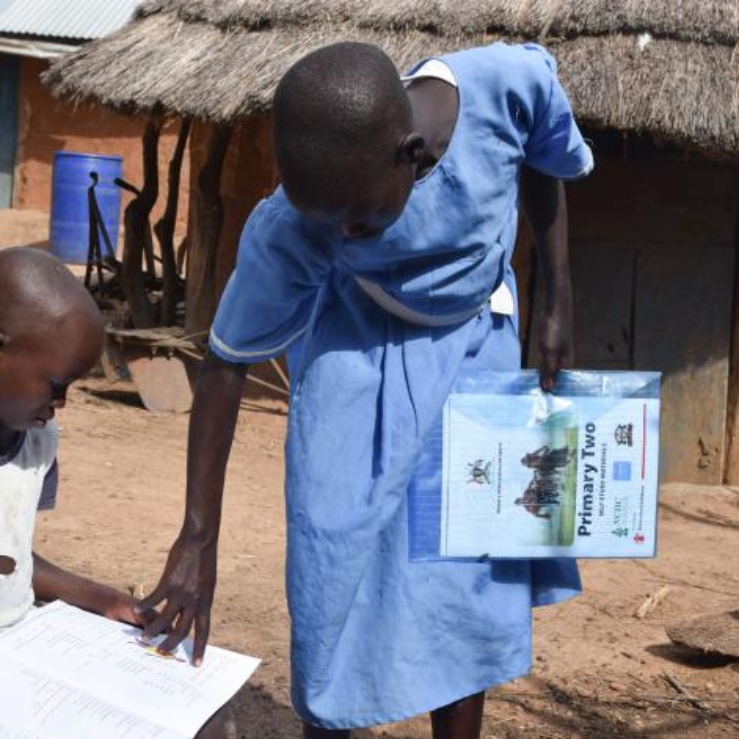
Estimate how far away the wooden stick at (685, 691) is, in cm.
425.4
